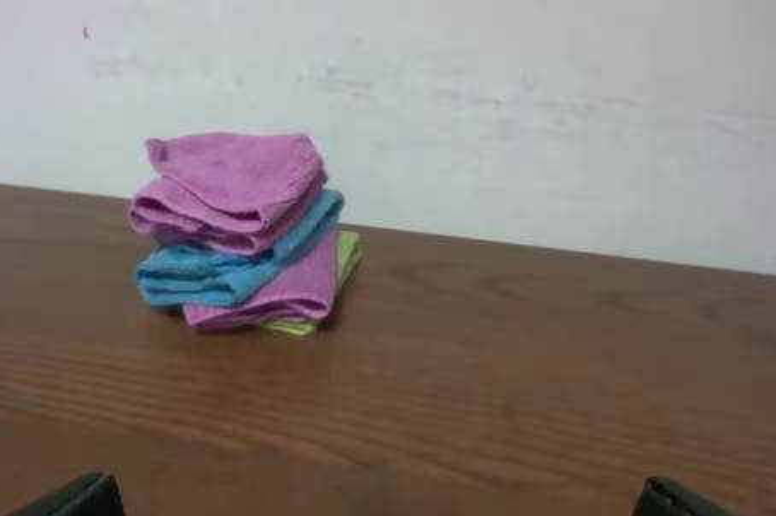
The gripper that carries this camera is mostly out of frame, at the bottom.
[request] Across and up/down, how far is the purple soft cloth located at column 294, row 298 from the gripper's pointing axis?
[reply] Left: 6 cm, then down: 10 cm
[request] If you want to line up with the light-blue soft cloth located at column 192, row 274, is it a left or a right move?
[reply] Left
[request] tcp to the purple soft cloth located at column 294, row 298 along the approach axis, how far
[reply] 30 cm
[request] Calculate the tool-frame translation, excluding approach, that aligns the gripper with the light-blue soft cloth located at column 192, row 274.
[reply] Left: 13 cm, then down: 8 cm
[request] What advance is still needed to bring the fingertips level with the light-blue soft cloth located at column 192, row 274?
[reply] 30 cm
